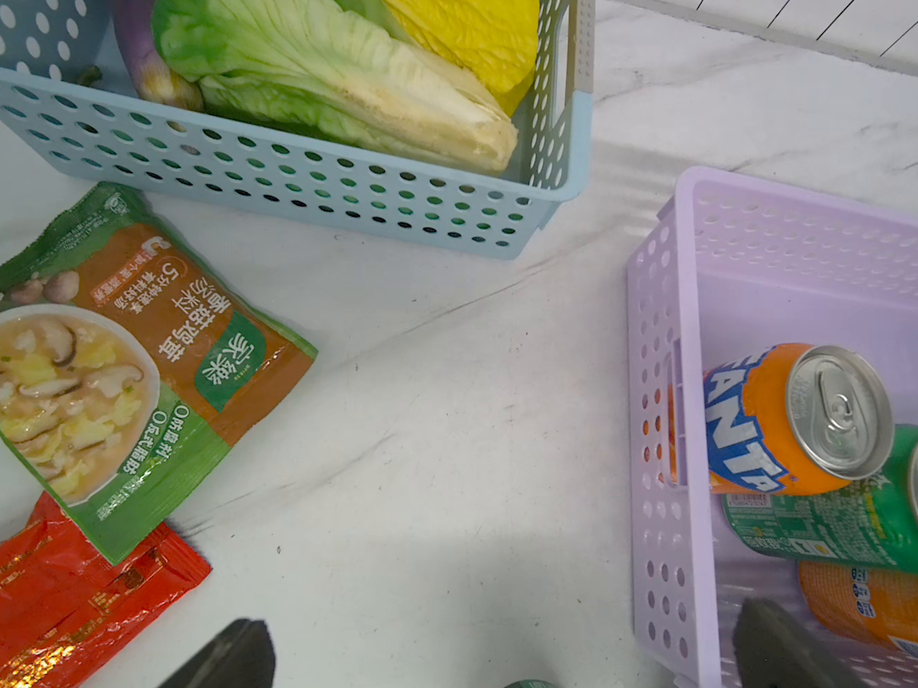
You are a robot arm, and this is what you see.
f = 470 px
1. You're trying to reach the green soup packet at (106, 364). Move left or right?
left
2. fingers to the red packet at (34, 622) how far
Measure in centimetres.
21.8
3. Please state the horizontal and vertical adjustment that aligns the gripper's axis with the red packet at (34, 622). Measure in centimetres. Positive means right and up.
-18.7, -8.9
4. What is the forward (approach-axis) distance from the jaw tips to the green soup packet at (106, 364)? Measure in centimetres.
13.9
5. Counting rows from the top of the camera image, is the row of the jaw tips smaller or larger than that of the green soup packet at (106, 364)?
larger
